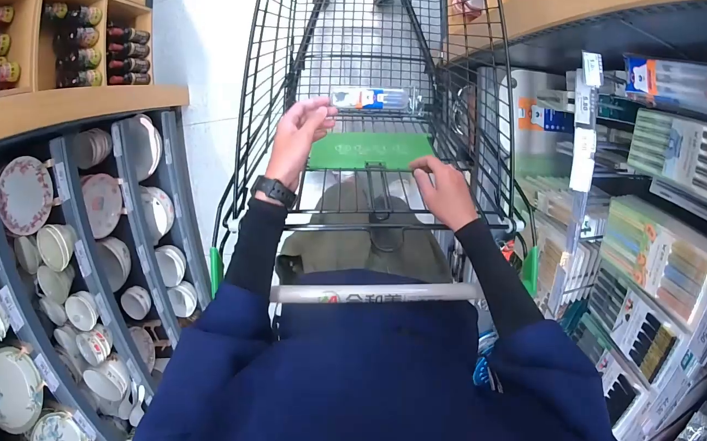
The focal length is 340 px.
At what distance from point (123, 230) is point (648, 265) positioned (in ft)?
4.78

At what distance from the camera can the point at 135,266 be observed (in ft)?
3.48

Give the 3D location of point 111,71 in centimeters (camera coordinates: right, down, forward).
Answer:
(-92.6, -58.9, 94.8)

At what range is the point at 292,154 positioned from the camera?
0.42m

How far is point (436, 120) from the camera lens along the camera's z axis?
3.057ft

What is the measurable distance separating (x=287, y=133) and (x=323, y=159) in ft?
0.80

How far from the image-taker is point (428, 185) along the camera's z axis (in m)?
0.48

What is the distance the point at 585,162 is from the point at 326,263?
522 millimetres

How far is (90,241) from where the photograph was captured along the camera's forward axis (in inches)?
29.87

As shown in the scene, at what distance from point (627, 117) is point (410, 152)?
485 mm

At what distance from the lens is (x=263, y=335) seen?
392 millimetres

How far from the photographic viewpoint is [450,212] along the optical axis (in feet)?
1.49

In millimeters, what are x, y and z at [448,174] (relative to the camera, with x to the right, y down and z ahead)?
(135, -67, 468)

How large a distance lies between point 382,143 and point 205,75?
3.076 ft

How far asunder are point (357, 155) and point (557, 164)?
27.32 inches

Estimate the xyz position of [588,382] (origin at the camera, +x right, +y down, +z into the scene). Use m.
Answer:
(0.269, 0.181, 0.283)

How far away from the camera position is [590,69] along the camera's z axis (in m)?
0.42

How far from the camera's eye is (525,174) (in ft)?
3.04
